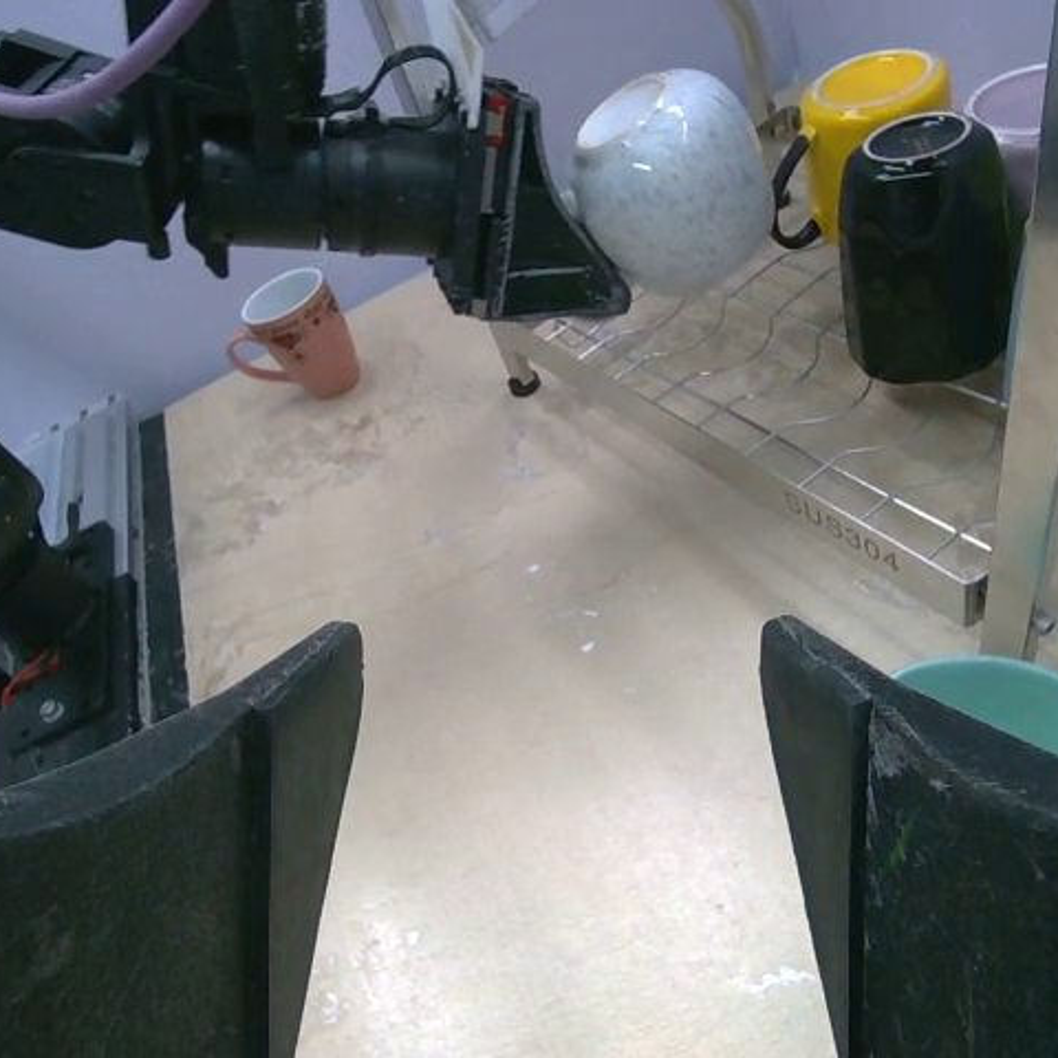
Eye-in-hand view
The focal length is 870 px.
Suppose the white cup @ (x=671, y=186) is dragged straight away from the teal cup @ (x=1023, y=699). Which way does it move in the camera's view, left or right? Left.
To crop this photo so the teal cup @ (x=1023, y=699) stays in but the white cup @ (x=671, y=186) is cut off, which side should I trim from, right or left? Left.
